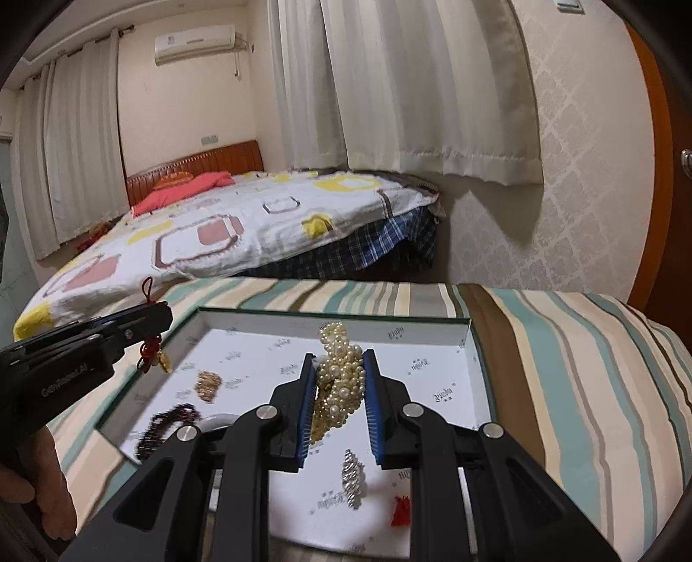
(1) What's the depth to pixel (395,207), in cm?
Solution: 77.5 cm
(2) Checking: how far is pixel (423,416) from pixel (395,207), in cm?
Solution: 78.5 cm
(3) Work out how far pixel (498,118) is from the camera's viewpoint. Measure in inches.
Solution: 17.4 in
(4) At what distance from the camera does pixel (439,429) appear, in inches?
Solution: 2.5 in
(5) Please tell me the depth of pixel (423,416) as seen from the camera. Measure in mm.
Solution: 71 mm
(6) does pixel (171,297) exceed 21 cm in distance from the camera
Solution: yes
